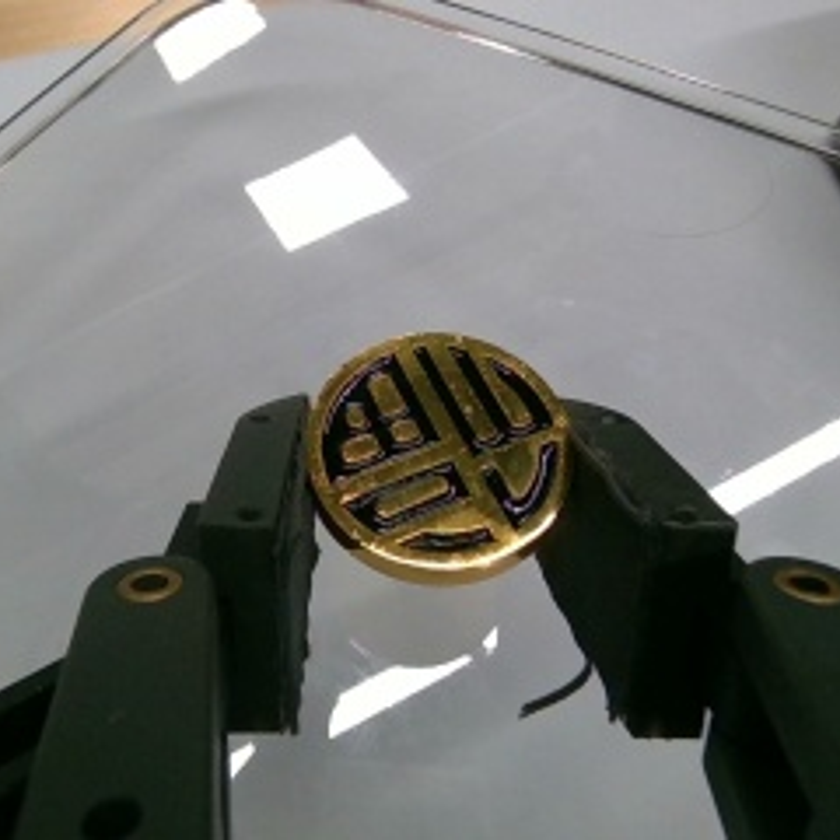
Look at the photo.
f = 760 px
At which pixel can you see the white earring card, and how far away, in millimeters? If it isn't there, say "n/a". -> n/a
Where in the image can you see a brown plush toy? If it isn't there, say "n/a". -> n/a
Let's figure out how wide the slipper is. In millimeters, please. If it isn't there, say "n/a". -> n/a
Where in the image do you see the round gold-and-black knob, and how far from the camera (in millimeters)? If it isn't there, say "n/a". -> [442, 453], 94 millimeters
